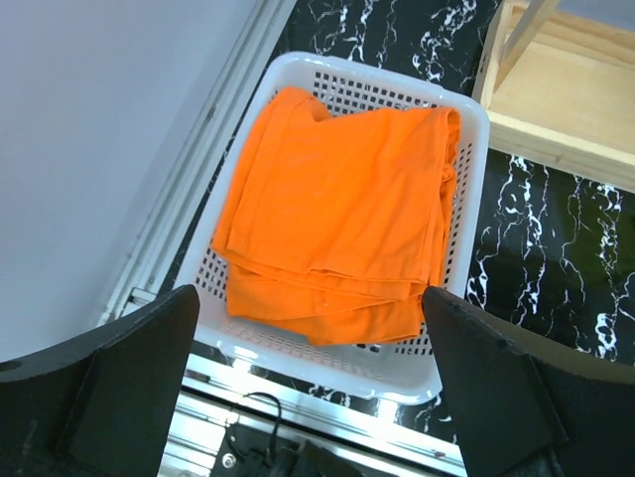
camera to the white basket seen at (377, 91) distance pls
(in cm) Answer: approximately 47.6 centimetres
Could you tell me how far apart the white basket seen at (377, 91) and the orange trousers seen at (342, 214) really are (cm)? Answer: approximately 17.1 centimetres
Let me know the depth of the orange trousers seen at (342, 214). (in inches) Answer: approximately 16.5 inches
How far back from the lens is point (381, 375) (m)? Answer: approximately 0.379 metres
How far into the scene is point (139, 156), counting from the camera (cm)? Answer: approximately 48.1 centimetres
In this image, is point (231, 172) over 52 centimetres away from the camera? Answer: nope
